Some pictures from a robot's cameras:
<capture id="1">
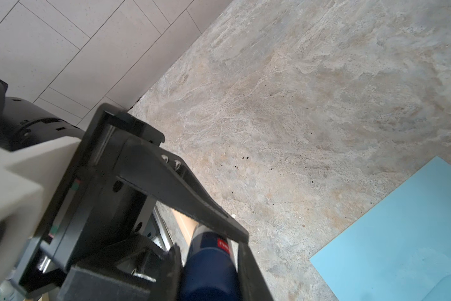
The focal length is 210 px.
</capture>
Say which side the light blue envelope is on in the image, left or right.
right
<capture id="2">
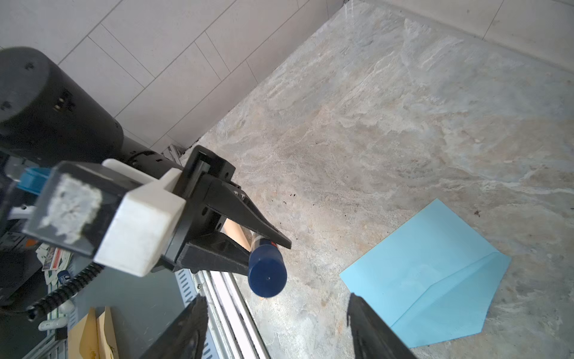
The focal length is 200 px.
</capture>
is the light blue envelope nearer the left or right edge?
right
